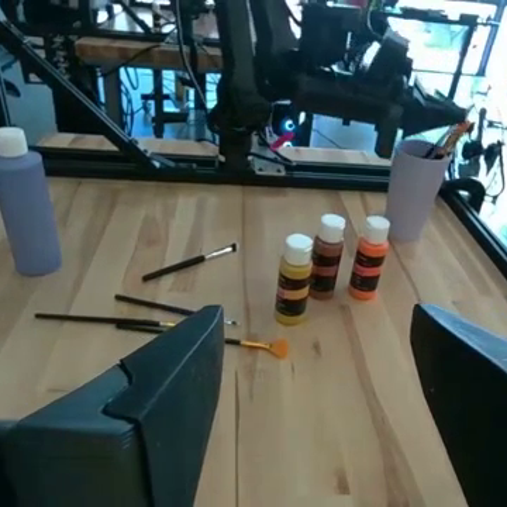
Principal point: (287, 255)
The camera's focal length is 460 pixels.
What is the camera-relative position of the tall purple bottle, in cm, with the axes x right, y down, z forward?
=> (-27.0, -8.7, 45.6)
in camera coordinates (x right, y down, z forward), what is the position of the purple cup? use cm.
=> (17.6, -10.3, 60.6)
